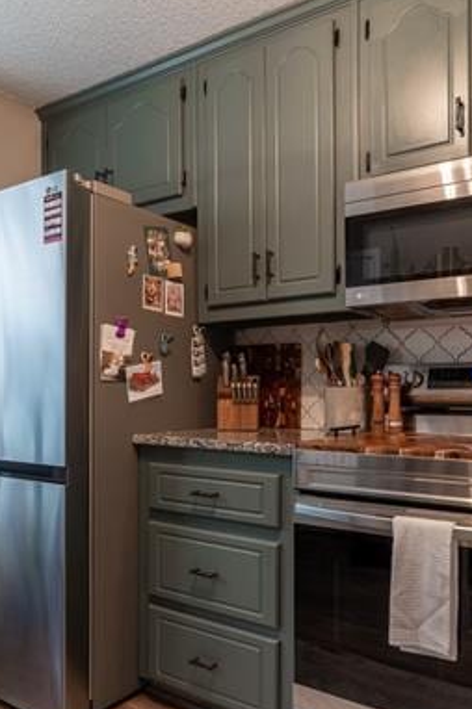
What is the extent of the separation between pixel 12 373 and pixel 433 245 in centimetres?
148

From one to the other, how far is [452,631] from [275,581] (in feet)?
1.87

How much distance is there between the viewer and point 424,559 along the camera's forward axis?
1.41 metres

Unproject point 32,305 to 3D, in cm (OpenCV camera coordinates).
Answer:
(-68, -16, 206)

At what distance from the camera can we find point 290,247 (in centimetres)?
220

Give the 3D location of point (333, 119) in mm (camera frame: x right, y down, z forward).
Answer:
(344, -817, 2110)

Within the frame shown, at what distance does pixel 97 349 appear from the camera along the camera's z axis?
2.01m

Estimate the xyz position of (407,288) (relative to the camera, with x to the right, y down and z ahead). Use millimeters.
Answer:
(539, -204, 1836)

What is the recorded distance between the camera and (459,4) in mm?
1866

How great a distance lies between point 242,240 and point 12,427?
1.09 metres

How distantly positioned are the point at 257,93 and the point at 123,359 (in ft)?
3.70

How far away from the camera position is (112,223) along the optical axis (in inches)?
81.5

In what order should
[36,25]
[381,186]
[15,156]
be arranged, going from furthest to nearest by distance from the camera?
[15,156], [36,25], [381,186]

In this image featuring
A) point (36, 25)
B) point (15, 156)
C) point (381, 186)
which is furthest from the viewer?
point (15, 156)

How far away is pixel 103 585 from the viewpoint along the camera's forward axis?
6.56 ft

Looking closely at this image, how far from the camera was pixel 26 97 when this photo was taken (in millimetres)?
2940

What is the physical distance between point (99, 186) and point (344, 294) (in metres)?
0.91

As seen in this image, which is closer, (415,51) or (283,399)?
(415,51)

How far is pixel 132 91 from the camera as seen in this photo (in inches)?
106

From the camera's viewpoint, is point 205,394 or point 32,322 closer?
point 32,322

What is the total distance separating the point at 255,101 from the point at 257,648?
1.95 meters

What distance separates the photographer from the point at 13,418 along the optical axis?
2.09 m

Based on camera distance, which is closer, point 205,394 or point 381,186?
point 381,186
